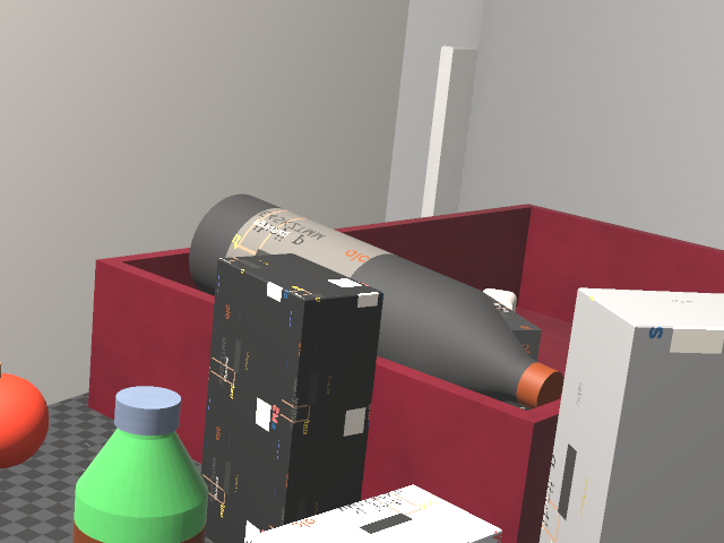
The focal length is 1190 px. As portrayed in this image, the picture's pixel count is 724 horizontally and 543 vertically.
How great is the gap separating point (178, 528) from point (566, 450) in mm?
187

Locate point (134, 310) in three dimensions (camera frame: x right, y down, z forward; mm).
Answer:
(-170, 29, 888)

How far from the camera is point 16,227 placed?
1207mm

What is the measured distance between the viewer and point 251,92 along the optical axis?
4.893 feet

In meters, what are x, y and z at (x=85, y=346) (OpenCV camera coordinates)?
(-0.309, 0.084, 1.332)

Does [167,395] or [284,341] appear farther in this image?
[284,341]

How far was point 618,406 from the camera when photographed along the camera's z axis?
52.4 cm

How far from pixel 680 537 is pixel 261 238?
432 millimetres

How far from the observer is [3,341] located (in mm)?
1226

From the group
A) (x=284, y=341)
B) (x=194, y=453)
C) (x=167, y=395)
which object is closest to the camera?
(x=167, y=395)

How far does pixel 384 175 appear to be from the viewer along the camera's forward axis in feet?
5.96

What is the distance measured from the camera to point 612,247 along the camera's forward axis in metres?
1.28

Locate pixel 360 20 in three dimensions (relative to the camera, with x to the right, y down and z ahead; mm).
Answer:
(-2, -351, 1668)

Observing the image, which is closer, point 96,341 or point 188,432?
point 188,432

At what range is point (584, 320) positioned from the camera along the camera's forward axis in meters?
0.56

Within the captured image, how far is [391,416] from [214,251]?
0.796 ft

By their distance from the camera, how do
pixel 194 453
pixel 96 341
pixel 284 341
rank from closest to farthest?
pixel 284 341 → pixel 194 453 → pixel 96 341

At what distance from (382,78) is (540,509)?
3.753 feet

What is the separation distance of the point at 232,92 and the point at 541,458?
2.899 ft

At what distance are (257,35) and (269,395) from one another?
2.886ft

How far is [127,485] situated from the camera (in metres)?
0.54

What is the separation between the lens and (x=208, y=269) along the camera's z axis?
2.999ft

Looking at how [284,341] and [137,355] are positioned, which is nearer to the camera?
[284,341]
